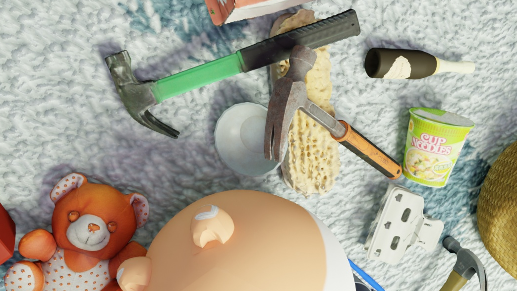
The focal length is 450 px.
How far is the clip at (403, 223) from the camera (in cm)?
76.5
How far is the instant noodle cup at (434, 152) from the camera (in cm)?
72.3
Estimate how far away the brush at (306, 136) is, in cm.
65.7
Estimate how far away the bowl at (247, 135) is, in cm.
63.8
